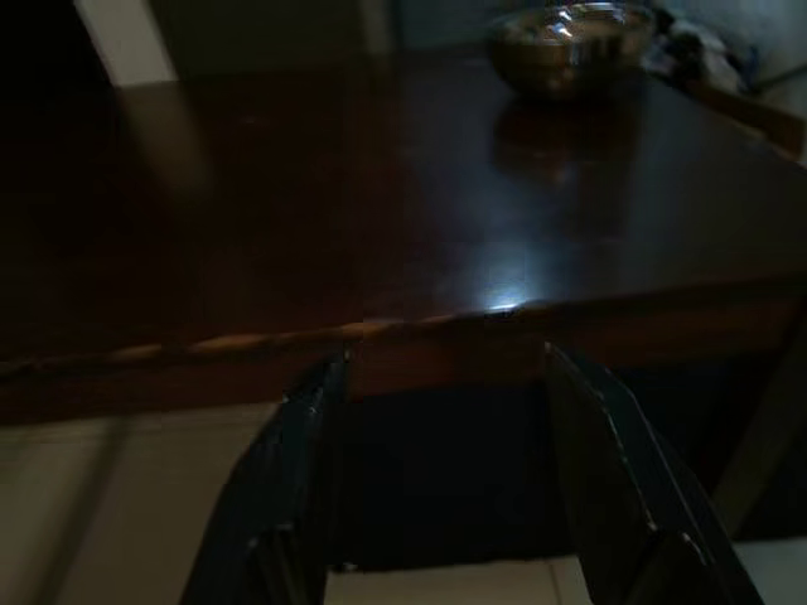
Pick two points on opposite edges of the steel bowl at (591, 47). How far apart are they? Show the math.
Physical size: about 14.3 cm
Endpoints: (492, 60), (650, 41)
Size in pixels = sqrt((650 - 492)^2 + (60 - 41)^2) = 159 px
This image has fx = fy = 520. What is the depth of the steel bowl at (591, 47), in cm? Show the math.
Distance = focal length * physical size / size in pixels = 520 * 14.3 / 159 = 46.8 cm
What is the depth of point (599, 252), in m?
0.31
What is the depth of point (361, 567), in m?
0.84
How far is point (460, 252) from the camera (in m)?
0.33
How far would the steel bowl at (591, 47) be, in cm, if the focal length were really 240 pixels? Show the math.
Distance = focal length * physical size / size in pixels = 240 * 14.3 / 159 = 21.6 cm
